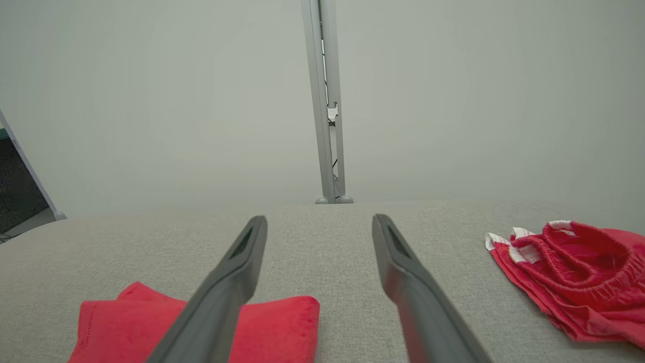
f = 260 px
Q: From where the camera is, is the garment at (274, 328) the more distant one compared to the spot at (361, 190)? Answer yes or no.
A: No
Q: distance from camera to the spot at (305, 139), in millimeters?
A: 684mm
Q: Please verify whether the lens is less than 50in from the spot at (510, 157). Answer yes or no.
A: Yes
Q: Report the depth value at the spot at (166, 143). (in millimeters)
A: 721mm
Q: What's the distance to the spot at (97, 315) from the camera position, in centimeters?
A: 21.4cm
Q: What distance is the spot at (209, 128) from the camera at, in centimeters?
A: 69.2cm
